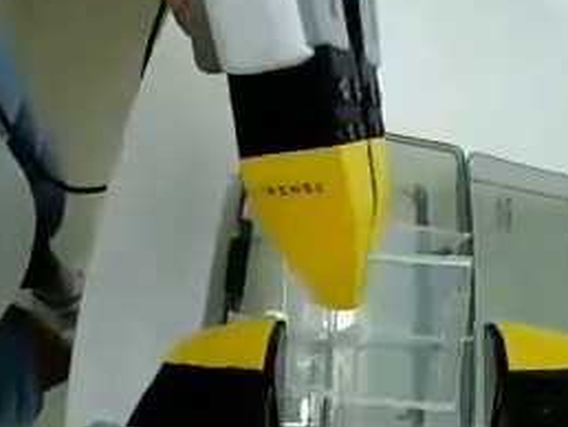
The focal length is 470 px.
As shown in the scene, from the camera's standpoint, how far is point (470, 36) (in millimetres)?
342

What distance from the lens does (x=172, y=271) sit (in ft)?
0.82

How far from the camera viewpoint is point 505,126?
0.31 m

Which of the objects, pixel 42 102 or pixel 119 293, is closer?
pixel 119 293

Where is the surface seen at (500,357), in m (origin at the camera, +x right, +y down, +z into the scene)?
(0.044, 0.033, 0.089)

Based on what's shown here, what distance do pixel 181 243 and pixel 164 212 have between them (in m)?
0.02

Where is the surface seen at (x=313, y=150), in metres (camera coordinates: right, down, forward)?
(0.006, -0.013, 0.098)

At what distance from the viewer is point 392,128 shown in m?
0.30

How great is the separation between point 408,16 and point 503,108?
0.11 m

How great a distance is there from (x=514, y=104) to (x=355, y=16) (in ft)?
0.85

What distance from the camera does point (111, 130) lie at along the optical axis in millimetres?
1117

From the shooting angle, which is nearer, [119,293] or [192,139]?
[119,293]

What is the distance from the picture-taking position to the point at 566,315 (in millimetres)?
257

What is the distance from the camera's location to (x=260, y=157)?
0.339ft

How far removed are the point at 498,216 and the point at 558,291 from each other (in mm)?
68

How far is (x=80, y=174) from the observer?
41.88 inches

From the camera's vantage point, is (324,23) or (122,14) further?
(122,14)

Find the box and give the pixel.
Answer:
[386,342]
